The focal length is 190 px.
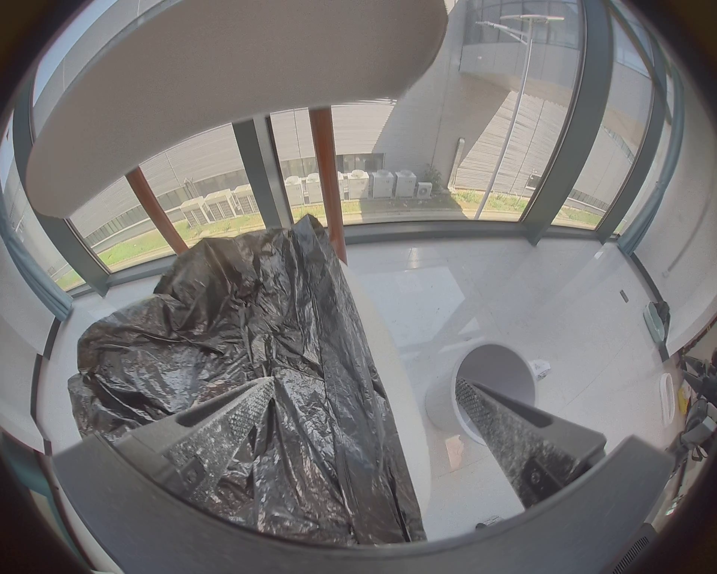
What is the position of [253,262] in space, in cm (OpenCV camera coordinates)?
(-12.0, -2.8, 20.6)

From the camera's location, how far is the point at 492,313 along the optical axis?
70.0 centimetres

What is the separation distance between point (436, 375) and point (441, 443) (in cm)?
21.0

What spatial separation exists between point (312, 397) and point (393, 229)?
0.86 m

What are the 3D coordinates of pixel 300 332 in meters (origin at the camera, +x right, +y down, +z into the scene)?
(-0.056, 0.044, 0.181)

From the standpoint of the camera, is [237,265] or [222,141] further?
[222,141]

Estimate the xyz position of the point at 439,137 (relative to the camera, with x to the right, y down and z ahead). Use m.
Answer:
(0.332, -0.609, 0.634)

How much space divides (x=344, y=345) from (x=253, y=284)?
119mm

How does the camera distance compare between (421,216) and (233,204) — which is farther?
(421,216)

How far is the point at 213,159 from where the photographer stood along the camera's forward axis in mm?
519

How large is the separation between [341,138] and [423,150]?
337 millimetres

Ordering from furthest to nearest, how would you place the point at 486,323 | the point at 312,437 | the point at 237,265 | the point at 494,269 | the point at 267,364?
the point at 494,269, the point at 486,323, the point at 237,265, the point at 267,364, the point at 312,437

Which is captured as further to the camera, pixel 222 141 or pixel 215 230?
pixel 215 230

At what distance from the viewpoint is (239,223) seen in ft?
2.50

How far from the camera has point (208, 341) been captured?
6.29 inches

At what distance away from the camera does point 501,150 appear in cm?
67.2

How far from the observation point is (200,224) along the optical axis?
0.72 m

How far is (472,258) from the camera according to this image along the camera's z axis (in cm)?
88.3

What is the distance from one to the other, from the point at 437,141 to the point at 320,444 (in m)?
0.96

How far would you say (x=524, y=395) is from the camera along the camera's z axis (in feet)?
1.07

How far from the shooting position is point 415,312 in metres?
0.71

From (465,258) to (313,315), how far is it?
0.92 m

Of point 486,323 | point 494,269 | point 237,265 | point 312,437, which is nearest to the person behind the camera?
point 312,437
